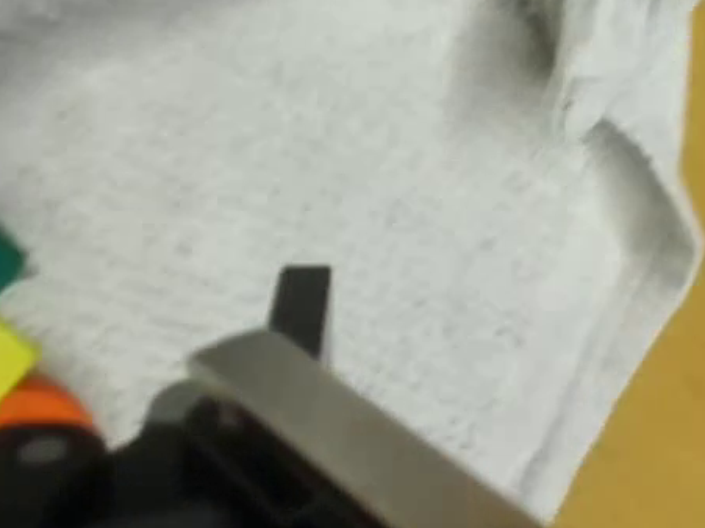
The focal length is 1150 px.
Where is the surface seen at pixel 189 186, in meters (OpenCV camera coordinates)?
(-0.031, -0.015, 0.222)

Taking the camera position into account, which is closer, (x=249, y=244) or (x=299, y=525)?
(x=299, y=525)

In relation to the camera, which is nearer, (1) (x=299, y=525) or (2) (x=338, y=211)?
(1) (x=299, y=525)

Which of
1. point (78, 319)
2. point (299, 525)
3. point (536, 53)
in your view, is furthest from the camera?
point (536, 53)

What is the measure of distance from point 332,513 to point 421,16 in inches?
6.51

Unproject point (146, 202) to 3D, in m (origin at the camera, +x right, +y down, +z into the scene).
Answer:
(-0.039, -0.012, 0.218)

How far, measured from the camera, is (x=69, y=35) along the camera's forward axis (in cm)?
20.0

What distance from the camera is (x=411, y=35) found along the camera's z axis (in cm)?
24.3

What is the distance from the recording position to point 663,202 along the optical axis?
0.291 meters

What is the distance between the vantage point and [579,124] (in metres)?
0.268

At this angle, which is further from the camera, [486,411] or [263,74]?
[486,411]

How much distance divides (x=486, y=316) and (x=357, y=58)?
7.5cm

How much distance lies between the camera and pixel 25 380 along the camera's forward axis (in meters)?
0.202

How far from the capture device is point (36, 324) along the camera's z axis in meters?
0.211

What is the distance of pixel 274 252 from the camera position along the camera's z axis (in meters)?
0.238

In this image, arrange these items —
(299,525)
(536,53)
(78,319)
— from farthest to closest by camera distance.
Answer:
(536,53) > (78,319) > (299,525)

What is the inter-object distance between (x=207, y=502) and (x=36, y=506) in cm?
1.8

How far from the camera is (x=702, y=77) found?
307 millimetres

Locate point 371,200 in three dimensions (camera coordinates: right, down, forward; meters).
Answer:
(0.004, -0.014, 0.248)

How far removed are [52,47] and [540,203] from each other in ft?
0.419

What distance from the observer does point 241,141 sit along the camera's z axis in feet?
0.742

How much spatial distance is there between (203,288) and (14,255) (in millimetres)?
59

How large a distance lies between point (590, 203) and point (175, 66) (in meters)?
0.120
